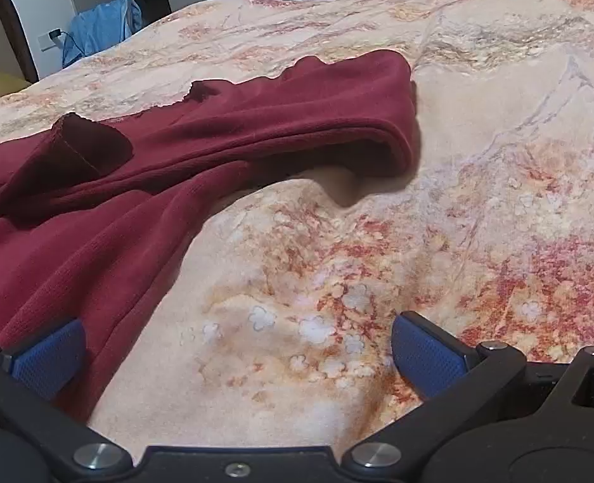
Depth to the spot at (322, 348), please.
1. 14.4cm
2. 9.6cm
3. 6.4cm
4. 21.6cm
1. 14.4cm
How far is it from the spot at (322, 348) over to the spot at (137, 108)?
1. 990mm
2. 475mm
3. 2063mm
2. 475mm
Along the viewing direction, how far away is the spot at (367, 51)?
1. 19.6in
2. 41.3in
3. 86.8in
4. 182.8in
1. 19.6in
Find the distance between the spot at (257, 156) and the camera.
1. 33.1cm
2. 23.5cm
2. 23.5cm
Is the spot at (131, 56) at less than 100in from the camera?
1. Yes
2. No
1. Yes
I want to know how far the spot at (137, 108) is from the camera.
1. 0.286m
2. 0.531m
2. 0.531m
